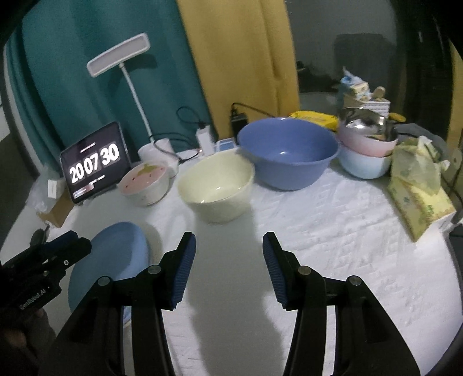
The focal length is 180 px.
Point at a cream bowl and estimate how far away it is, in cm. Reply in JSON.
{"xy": [216, 187], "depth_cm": 32.6}
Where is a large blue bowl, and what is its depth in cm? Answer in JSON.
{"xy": [286, 154], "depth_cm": 33.7}
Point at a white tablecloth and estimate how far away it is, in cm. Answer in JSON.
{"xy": [332, 232], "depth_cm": 21.3}
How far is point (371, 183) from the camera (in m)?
0.250
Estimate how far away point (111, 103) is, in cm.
38.8
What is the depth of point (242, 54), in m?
0.297
